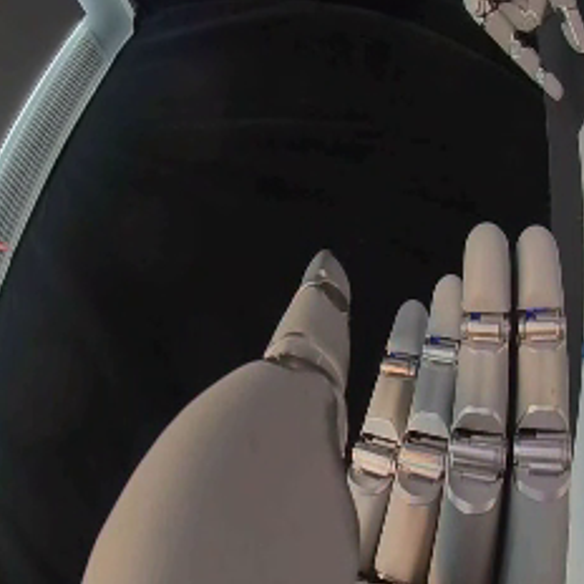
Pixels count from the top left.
Q: Find the distance between the point at column 378, row 84 and the camera. Round it. Spell it out.
A: Eighty centimetres.
Q: From the camera's point of view, which is nearer: the point at column 263, row 1 or the point at column 487, row 132?
A: The point at column 487, row 132.
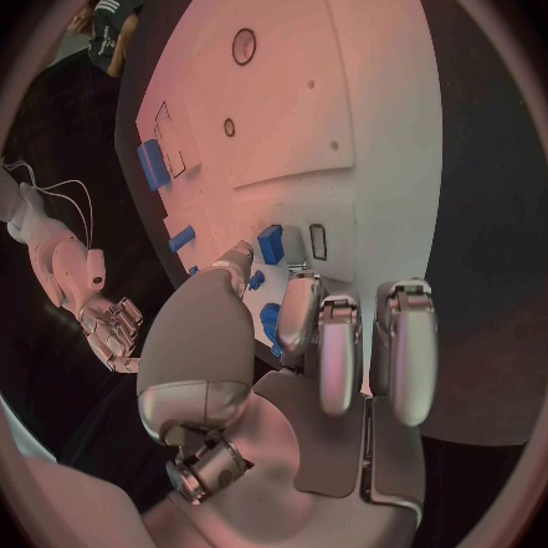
Q: Find the distance between the point at column 387, row 150 and the camera. Round it. Spell it out.
A: Eight centimetres.
Q: From the camera's point of view, which is nearer: the small blue block @ column 270, row 241 or the point at column 329, row 189?
A: The point at column 329, row 189.
